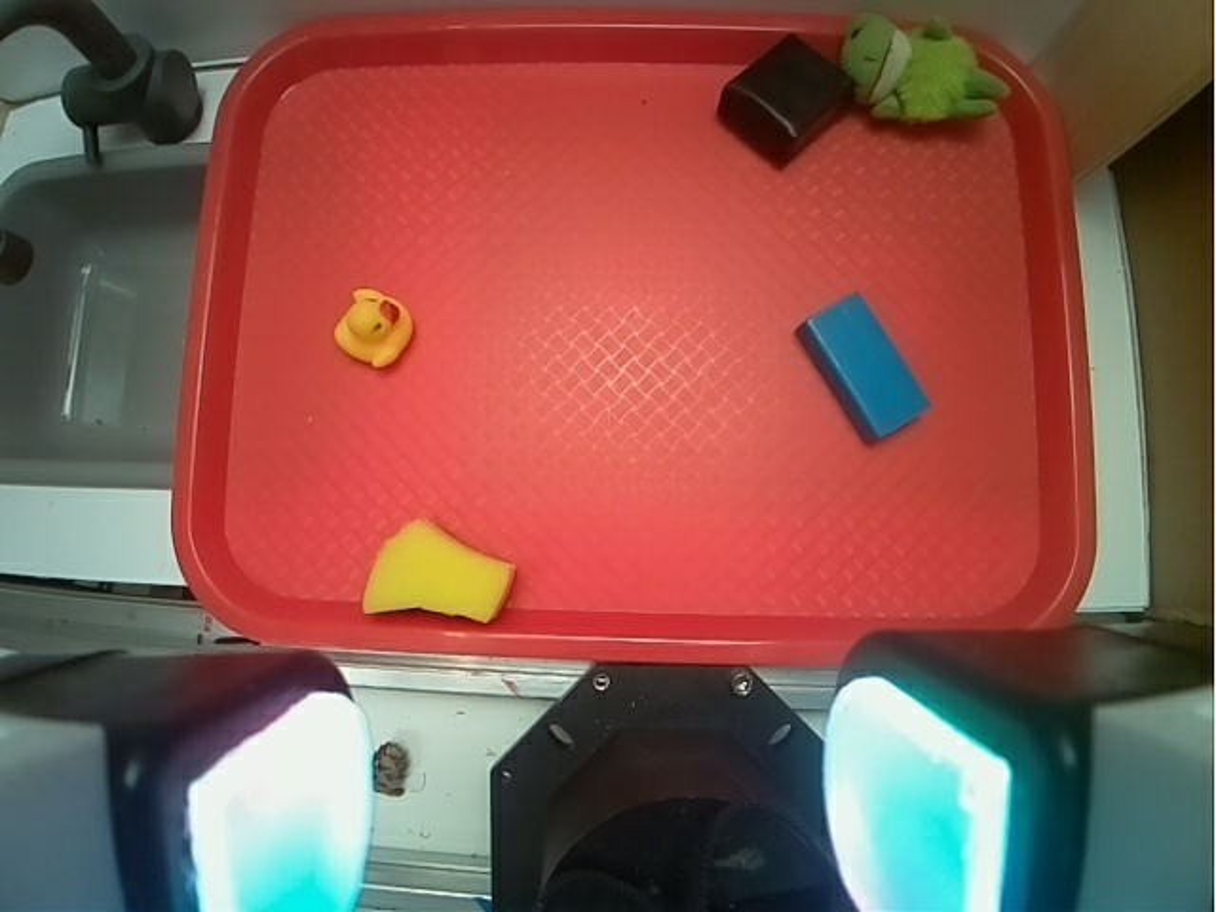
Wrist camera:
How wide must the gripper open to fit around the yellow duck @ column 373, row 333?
~2.9 centimeters.

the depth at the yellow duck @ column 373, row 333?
~27.2 centimeters.

